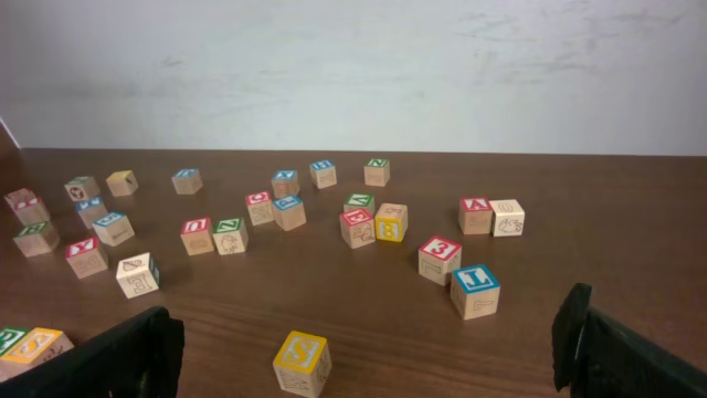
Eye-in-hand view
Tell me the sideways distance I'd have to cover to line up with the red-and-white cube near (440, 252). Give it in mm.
I'd say 83mm right.
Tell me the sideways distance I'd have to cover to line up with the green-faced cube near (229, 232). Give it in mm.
I'd say 139mm left.
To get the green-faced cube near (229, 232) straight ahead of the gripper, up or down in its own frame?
Go down.
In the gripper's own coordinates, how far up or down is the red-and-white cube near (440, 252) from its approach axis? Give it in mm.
It's 115mm down in the gripper's frame.
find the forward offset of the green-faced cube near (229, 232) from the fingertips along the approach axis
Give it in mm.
The green-faced cube near (229, 232): 280mm.
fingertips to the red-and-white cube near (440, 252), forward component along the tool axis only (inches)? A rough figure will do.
The red-and-white cube near (440, 252) is 8in ahead.
